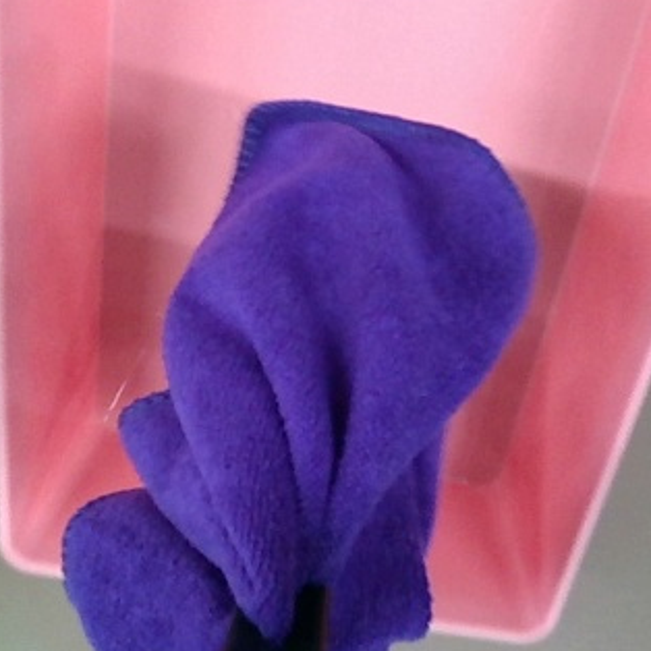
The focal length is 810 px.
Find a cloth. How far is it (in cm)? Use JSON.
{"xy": [351, 295], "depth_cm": 15.2}
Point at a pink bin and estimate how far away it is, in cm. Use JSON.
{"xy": [573, 5], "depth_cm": 32.7}
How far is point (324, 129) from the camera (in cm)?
16.6
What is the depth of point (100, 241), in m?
0.37
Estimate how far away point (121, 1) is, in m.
0.33
